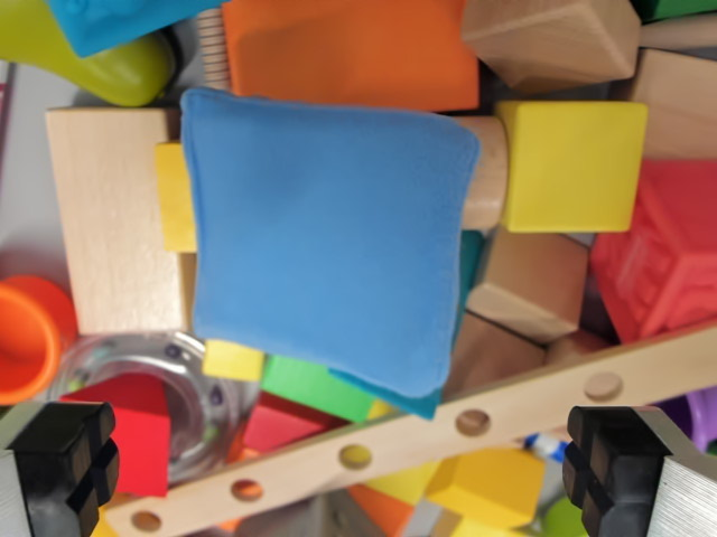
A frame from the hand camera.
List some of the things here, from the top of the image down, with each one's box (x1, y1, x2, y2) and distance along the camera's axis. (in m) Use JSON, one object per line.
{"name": "light wooden block", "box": [463, 0, 641, 94], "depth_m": 0.188}
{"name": "orange block", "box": [224, 0, 478, 111], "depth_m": 0.204}
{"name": "light wooden block", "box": [616, 49, 717, 160], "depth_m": 0.213}
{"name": "blue fabric bean bag", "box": [183, 88, 479, 397], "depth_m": 0.152}
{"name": "yellow cube", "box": [496, 101, 648, 233], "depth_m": 0.197}
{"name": "light wooden block", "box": [47, 107, 195, 335], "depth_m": 0.229}
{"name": "light wooden block", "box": [155, 142, 197, 253], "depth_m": 0.205}
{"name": "red plastic block", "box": [592, 160, 717, 342], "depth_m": 0.195}
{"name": "light wooden block", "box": [466, 228, 589, 343], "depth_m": 0.231}
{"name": "orange plastic cup", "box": [0, 275, 77, 405], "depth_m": 0.255}
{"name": "light wooden block", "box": [444, 313, 544, 398], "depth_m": 0.242}
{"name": "wooden strip with holes", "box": [106, 323, 717, 537], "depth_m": 0.207}
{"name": "yellow cube", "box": [203, 340, 264, 381], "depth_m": 0.217}
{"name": "green block", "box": [261, 355, 374, 422], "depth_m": 0.220}
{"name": "red plastic block", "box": [62, 374, 170, 497], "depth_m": 0.230}
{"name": "red plastic block", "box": [243, 392, 348, 453], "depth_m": 0.236}
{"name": "yellow cube", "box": [426, 449, 544, 529], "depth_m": 0.247}
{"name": "light wooden block", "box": [365, 461, 439, 506], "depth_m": 0.261}
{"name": "orange block", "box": [347, 486, 415, 537], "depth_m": 0.270}

